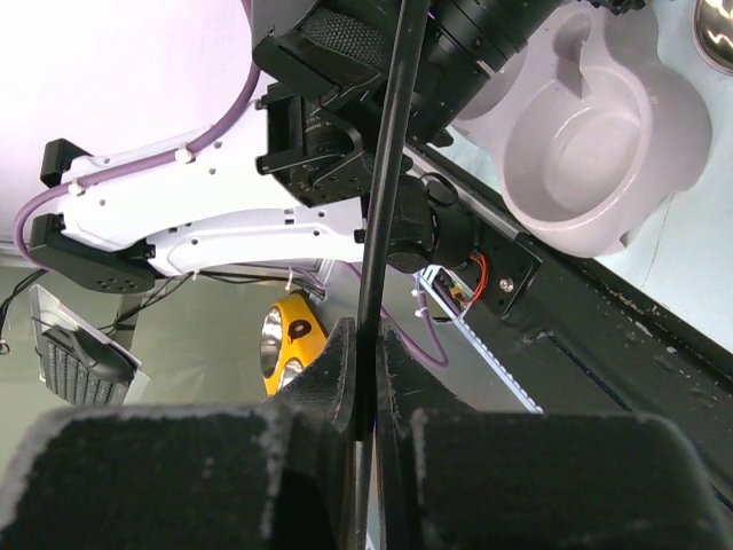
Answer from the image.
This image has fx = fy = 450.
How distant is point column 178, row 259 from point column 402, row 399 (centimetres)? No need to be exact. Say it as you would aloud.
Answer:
thirty-seven centimetres
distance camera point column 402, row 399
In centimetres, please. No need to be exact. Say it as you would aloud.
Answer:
eight centimetres
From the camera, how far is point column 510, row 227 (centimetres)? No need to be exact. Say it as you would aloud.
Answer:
forty-seven centimetres
